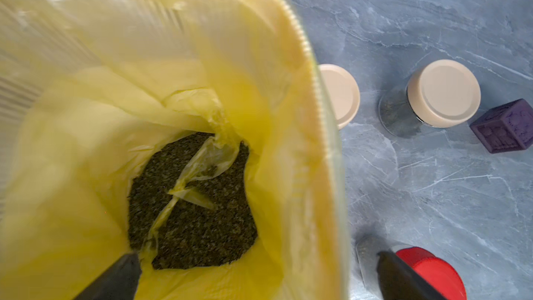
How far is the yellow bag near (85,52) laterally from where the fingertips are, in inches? That's 4.9 inches to the left.
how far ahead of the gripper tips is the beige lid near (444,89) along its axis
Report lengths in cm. Looks like 24.4 centimeters.
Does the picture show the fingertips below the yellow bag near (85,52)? Yes.
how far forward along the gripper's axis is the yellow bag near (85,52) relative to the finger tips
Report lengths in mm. 120 millimeters from the fingertips.
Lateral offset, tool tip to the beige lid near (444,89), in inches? For the beige lid near (444,89): 9.4 inches to the right.
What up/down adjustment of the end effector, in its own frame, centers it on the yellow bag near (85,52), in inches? The gripper's vertical error to the yellow bag near (85,52), expressed in its own frame, is 2.0 inches up.
